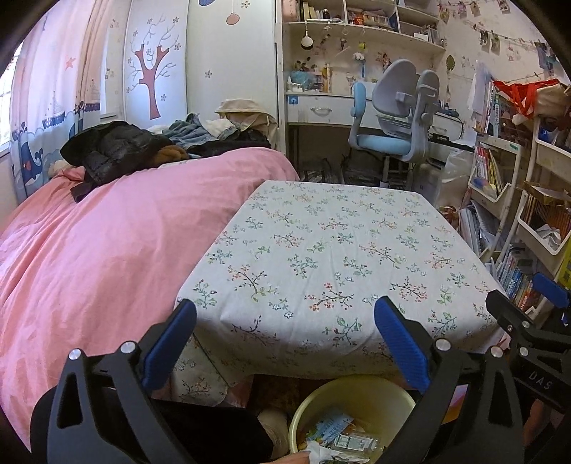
(1) Identify the one closer to the camera: the pale yellow bin seen at x=360, y=389 or the pink cover seen at x=107, y=257.
A) the pale yellow bin
B) the pink cover
Solution: B
(2) In this picture, how far from the camera is the floral-cloth table seen at x=321, y=250?
A) 212 mm
B) 348 mm
Solution: B
(3) Can you tell how far the spot at pixel x=110, y=287 is from the camera?
A) 120 mm
B) 213 mm
Solution: B
(4) what depth is the spot at pixel x=373, y=121 at
A) 3210 mm
B) 648 mm
C) 1104 mm
D) 1883 mm
Solution: C
(5) I want to know how far the blue desk chair seen at x=389, y=143 is from the camera.
A) 147 mm
B) 873 mm
C) 483 mm
D) 267 mm
Solution: B
